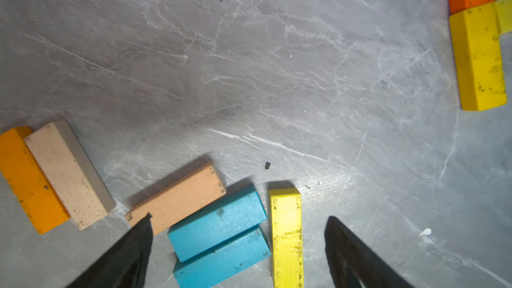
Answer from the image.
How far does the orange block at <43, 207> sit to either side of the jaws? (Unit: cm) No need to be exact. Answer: 17 cm to the left
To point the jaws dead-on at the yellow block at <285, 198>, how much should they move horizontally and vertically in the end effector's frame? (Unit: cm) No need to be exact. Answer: 4 cm to the right, 5 cm down
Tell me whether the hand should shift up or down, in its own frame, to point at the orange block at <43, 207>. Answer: down
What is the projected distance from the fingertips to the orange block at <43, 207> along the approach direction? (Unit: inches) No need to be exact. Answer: ~2 in
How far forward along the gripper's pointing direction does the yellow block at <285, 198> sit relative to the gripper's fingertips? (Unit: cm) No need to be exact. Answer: ~7 cm
